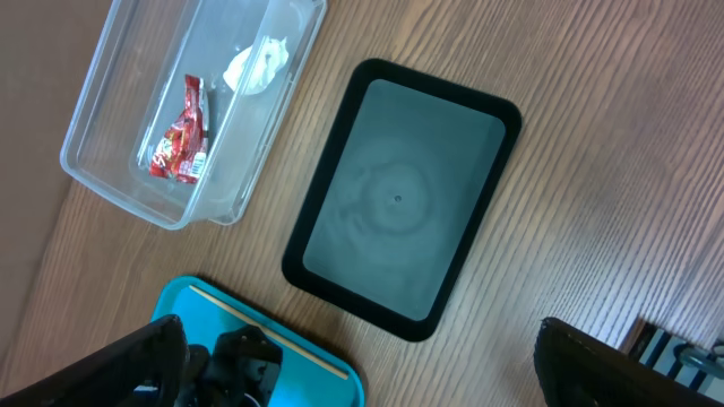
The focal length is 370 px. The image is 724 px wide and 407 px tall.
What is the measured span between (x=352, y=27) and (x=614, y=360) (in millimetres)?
448

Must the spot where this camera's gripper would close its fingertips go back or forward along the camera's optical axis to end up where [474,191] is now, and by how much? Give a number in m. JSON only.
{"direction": "forward", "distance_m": 0.314}

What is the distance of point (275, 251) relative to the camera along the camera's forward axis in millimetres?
469

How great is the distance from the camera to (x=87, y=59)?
1.635ft

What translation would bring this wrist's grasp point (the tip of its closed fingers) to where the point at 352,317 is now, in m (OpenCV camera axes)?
(-0.007, 0.105, 0.351)

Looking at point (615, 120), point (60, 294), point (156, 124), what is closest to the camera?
point (615, 120)

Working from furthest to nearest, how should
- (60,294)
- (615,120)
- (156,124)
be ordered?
(60,294), (156,124), (615,120)

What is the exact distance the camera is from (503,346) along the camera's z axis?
406 millimetres

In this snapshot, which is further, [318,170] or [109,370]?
[318,170]

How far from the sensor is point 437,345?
0.423 m

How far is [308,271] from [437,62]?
29.2cm

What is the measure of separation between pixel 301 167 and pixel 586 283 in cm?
34.6

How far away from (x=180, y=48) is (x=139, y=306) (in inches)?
14.43

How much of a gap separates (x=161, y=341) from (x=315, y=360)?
39.9 centimetres

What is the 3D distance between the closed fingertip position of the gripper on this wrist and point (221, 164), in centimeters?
34.7

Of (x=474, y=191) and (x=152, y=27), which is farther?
(x=152, y=27)

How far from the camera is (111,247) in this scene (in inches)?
20.86

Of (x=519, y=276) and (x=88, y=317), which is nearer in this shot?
(x=519, y=276)

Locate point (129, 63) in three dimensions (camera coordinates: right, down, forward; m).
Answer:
(-0.291, -0.176, 0.462)

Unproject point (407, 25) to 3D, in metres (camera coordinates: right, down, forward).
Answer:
(0.057, -0.206, 0.427)

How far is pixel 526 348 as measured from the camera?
401 mm

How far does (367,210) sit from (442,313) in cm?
14.7

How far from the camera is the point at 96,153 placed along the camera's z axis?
1.439 ft

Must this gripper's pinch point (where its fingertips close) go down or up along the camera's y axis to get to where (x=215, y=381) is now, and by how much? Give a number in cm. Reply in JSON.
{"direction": "down", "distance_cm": 9.4}

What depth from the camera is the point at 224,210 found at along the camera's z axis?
17.88 inches

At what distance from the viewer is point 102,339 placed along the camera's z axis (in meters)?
0.536

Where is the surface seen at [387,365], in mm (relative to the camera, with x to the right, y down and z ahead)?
(34, 196, 437)
